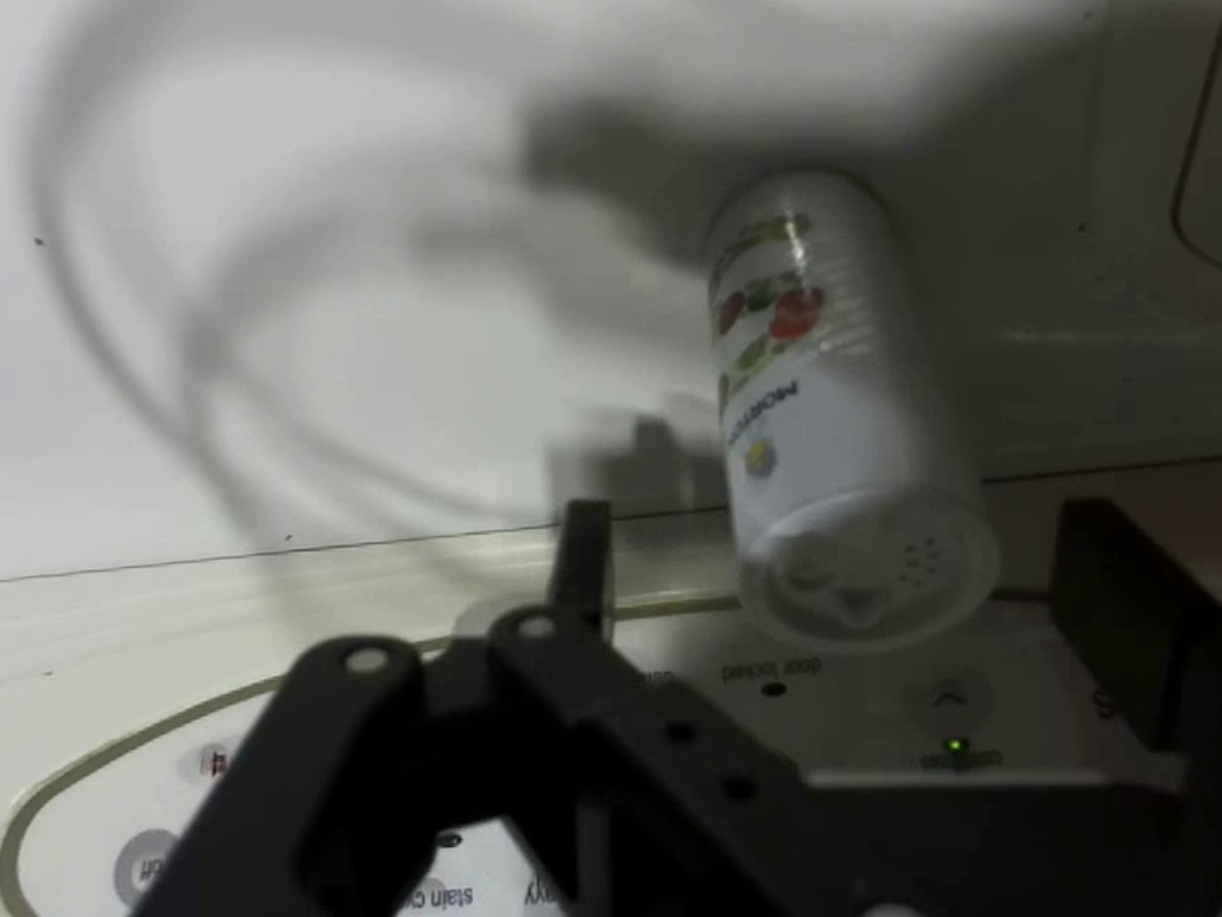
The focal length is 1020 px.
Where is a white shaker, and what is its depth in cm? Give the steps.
Pixel: (825, 401)
Edges: (720, 428), (943, 396)
Span in the image = sqrt((943 - 720)**2 + (428 - 396)**2) = 225 px
Actual span ~ 3.7 cm
Distance from the camera = focal length * actual span / span in the image = 1020 * 3.7 / 225 = 16.8 cm
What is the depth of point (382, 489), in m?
0.268
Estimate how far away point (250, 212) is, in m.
0.210
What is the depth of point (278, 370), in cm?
24.0
